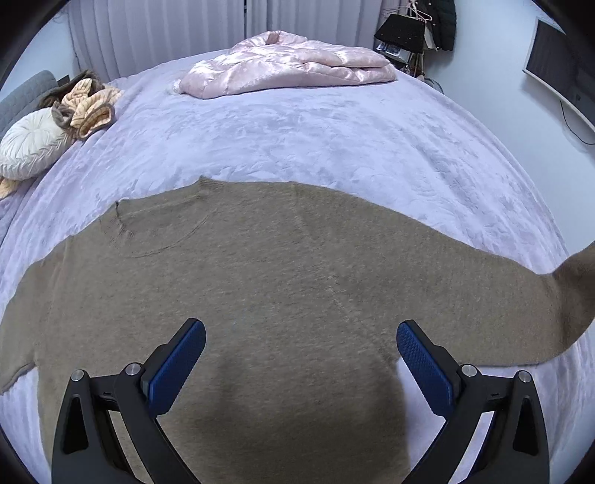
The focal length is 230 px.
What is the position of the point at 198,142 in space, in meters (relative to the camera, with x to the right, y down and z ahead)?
(-0.156, -0.171, 0.297)

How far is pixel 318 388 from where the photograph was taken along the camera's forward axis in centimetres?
14.2

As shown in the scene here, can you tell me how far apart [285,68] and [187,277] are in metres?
0.478

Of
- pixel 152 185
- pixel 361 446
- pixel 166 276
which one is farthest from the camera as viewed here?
pixel 152 185

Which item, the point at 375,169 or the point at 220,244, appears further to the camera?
the point at 375,169

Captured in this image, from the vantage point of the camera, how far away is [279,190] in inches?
9.13

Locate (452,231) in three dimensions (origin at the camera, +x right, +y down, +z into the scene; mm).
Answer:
(178, -26, 226)

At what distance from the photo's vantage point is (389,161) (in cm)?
28.1

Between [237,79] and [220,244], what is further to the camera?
[237,79]

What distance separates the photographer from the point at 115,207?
8.95 inches

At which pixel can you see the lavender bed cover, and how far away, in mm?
(316,142), 291 mm

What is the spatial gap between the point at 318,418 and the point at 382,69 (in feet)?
2.494

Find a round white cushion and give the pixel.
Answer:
[30, 145]

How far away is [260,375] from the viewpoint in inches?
5.75

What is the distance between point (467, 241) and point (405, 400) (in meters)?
0.191

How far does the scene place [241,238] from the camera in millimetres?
204

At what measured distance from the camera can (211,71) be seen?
414 mm

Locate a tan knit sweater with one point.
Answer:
(283, 283)

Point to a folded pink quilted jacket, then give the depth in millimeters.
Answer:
[290, 63], 384 millimeters

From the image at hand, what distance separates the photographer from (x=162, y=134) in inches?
12.57

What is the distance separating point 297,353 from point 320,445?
0.241 feet
